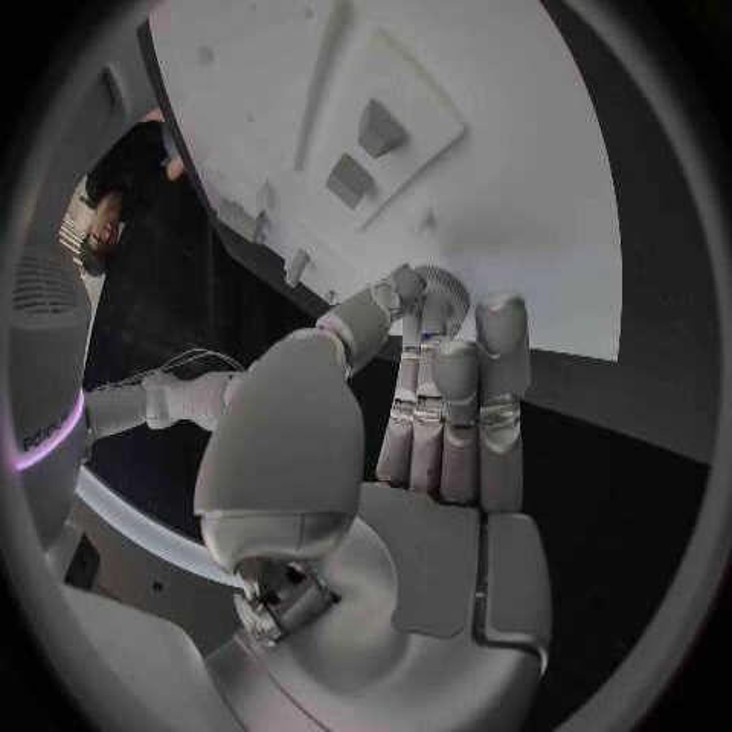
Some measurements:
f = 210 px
Between the point at (378, 211) and the point at (391, 238), the object deeper in the scene is the point at (391, 238).
From the lens, the point at (293, 173) is about 13.3 centimetres away.
The camera sees the point at (375, 227) at a depth of 15.4 centimetres.
The camera depth at the point at (377, 220) is 14.5 centimetres.
From the viewpoint of this photo, the point at (356, 180) is 10.0 centimetres away.
The point at (339, 191) lies at roughly 10.3 centimetres from the camera.
As the crow flies, the point at (293, 173) to the point at (356, 180) is 7.4 centimetres.
